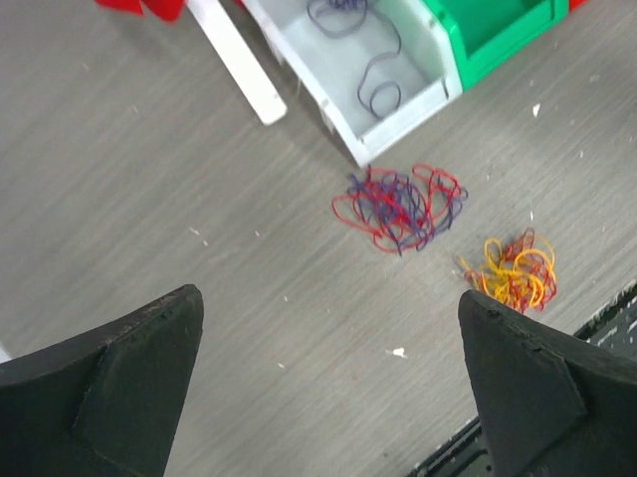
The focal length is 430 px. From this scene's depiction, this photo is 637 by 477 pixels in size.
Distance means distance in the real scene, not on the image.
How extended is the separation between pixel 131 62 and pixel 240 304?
0.283 metres

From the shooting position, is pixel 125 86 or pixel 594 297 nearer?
pixel 594 297

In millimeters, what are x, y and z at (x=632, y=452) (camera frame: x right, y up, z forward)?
(46, -32, 61)

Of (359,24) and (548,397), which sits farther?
(359,24)

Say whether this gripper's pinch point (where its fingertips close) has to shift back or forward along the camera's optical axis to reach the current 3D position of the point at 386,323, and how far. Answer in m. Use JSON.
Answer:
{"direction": "forward", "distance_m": 0.285}

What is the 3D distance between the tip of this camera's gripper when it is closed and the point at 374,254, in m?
0.292

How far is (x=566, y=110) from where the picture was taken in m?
0.417

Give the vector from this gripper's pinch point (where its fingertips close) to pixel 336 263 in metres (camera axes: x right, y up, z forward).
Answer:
(0.016, -0.007, 0.291)

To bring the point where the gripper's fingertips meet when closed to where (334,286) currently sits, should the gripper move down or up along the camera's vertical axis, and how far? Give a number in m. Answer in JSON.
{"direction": "down", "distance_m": 0.031}

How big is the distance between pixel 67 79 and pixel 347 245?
13.86 inches

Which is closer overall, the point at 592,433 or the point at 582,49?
the point at 592,433

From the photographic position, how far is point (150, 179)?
46.2cm

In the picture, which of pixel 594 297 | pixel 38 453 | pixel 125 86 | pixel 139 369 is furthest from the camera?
pixel 125 86

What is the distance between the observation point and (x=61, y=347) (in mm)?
94

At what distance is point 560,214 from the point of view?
41.7 centimetres

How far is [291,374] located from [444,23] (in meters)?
0.357

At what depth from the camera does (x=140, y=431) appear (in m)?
0.103

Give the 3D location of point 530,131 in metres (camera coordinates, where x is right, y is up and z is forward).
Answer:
(0.213, 0.107, 0.421)

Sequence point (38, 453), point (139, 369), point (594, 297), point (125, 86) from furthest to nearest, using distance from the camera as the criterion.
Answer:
point (125, 86), point (594, 297), point (139, 369), point (38, 453)

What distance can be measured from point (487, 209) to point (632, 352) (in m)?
0.201

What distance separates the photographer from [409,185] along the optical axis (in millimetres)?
431

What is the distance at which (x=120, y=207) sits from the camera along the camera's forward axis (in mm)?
465

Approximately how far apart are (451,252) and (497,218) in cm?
5.7

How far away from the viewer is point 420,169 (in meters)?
0.432

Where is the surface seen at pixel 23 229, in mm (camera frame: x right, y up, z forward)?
(-320, 10, 477)

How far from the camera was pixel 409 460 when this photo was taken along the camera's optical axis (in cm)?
43.1

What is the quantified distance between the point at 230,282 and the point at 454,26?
1.043 feet
